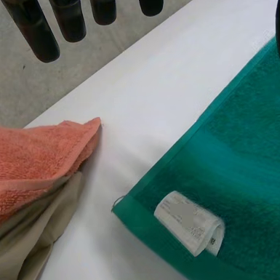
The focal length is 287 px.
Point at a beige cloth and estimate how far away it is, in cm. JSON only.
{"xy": [12, 260], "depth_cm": 21.8}
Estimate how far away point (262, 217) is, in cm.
18.2
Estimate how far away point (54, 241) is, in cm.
25.8
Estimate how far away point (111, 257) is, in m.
0.216
